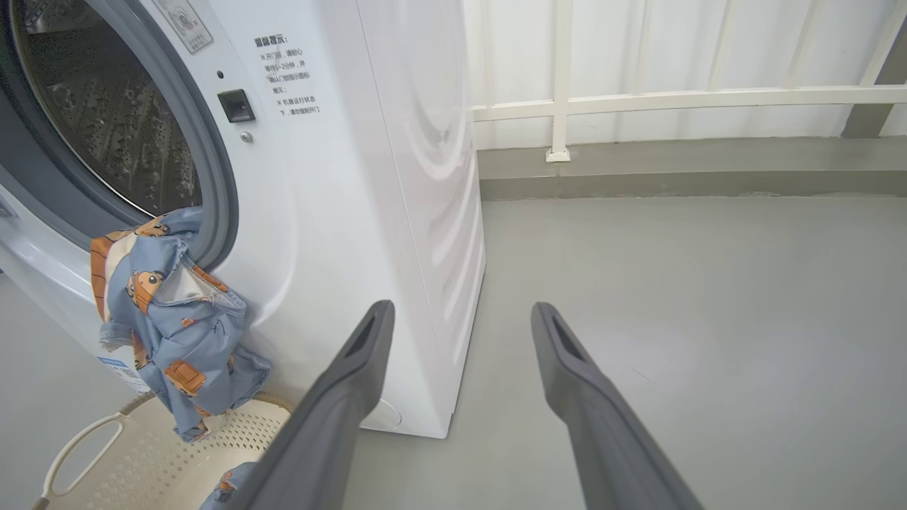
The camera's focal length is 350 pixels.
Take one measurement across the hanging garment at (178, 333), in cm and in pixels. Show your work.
True span ≈ 20.8 cm
Edge pixels: (128, 229), (217, 415)
Span in pixels = √((217 - 128)² + (415 - 229)²) = 206 px
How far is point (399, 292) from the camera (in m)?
0.280
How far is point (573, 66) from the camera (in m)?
0.817
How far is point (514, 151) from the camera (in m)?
0.991
